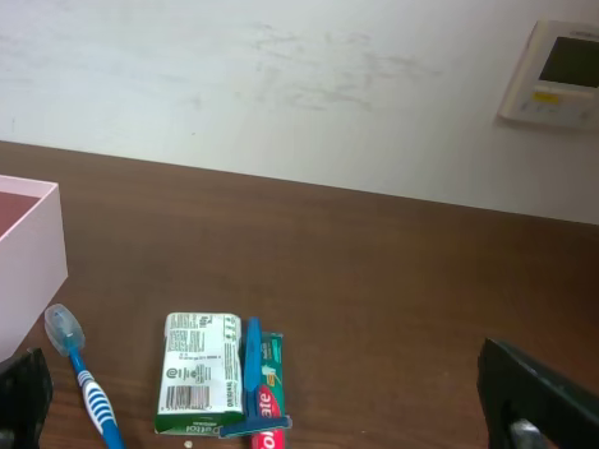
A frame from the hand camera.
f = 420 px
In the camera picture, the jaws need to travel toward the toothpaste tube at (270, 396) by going down.
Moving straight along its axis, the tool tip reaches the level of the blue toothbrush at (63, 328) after 15.9cm.
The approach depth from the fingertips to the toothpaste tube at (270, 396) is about 11.8cm.
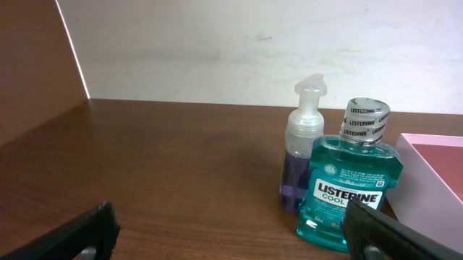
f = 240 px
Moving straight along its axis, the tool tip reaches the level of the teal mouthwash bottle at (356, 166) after 10.3cm.
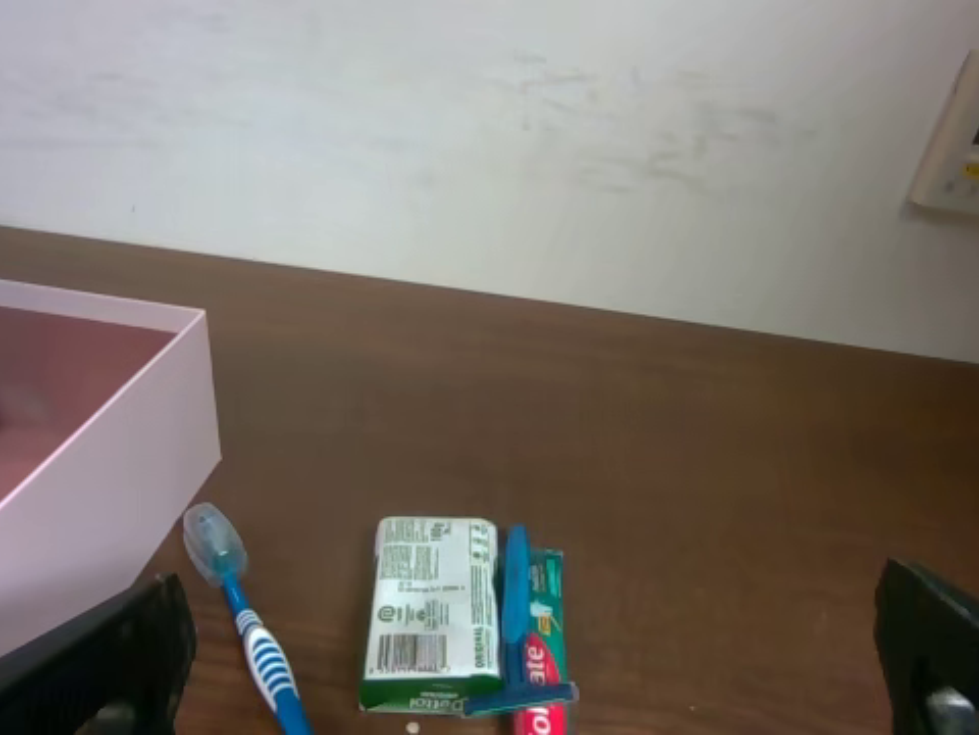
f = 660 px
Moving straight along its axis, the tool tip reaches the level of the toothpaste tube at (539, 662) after 11.2cm.
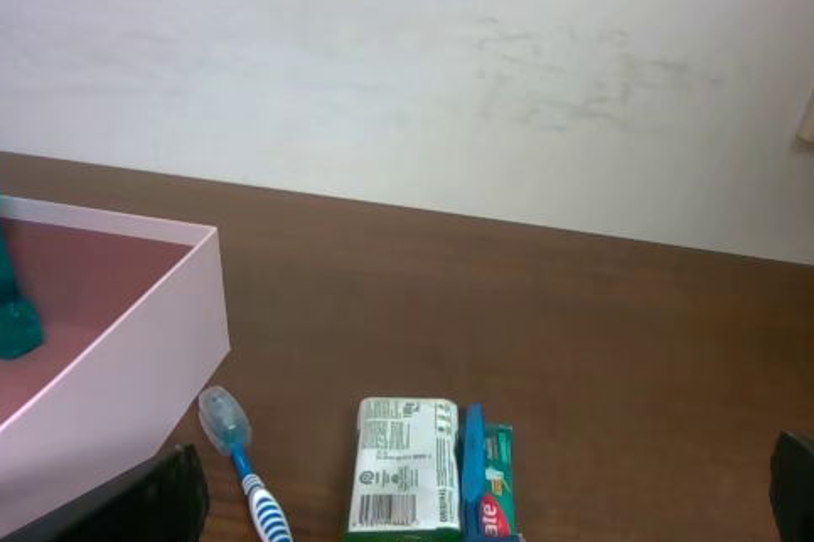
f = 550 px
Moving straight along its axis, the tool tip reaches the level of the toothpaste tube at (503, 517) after 11.4cm.
